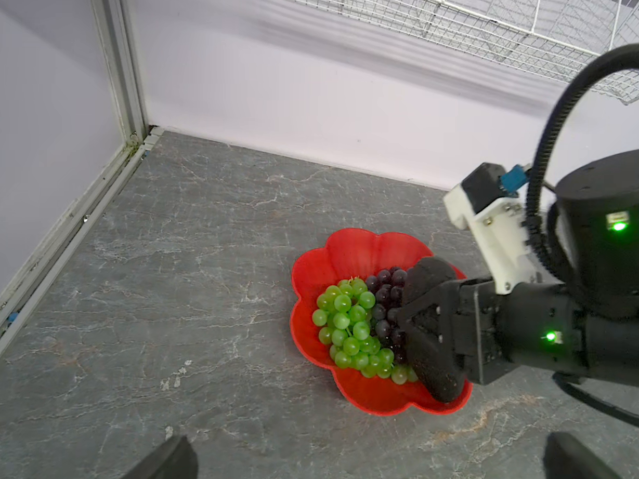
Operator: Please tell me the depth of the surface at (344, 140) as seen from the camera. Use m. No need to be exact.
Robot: Somewhere near 0.69 meters.
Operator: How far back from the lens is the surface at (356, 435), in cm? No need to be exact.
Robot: I'd say 36 centimeters.
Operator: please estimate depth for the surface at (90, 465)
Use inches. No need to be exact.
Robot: 12 inches or so.
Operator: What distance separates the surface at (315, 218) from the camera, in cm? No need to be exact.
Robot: 58 centimeters from the camera.
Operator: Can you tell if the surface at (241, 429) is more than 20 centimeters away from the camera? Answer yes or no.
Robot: Yes.
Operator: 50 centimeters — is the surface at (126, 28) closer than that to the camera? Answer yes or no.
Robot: No.
